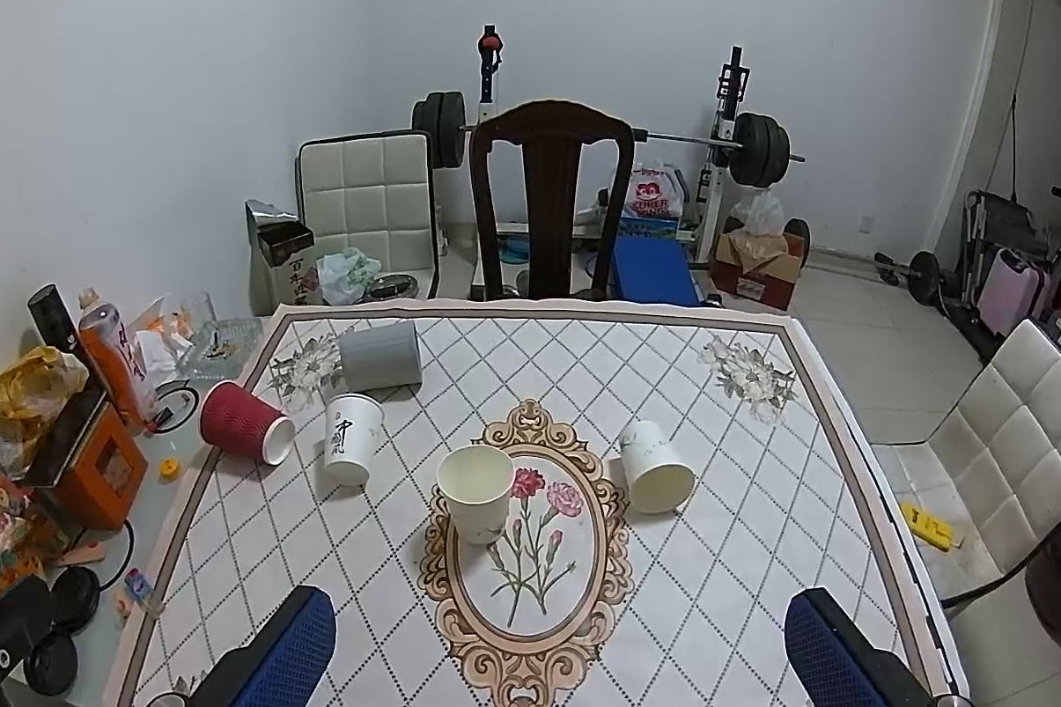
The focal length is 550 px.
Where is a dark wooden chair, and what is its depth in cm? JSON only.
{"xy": [550, 192], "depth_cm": 132.1}
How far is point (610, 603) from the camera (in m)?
0.518
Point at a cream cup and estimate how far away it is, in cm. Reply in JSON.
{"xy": [478, 494], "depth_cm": 50.0}
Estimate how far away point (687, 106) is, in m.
2.080
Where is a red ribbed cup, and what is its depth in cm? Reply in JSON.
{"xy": [245, 422], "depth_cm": 57.3}
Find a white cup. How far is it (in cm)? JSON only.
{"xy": [654, 467], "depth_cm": 55.2}
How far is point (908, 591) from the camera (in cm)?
52.3
